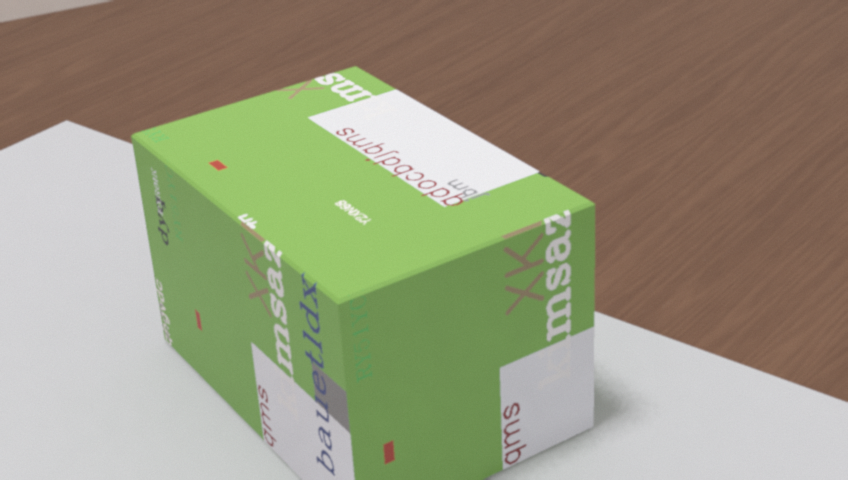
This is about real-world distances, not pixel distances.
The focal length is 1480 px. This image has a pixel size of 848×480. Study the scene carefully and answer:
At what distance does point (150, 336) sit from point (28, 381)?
0.039 meters

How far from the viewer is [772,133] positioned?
269.1cm

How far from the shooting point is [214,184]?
1.269 feet

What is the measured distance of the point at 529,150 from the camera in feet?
8.796

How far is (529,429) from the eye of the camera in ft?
1.273

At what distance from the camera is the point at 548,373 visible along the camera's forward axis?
384 mm

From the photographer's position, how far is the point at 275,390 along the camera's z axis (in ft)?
1.262

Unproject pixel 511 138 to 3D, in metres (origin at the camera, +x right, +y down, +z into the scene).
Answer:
(0.161, -0.187, 2.728)

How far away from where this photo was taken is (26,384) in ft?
1.429

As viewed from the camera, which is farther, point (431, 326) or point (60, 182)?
point (60, 182)

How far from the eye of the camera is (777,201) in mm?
2468

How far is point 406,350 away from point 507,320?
0.098ft

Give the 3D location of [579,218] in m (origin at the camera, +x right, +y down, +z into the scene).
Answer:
(0.039, -0.005, 0.367)

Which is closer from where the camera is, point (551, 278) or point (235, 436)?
point (551, 278)

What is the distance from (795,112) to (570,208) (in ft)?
8.189

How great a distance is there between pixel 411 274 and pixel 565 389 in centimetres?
6.9
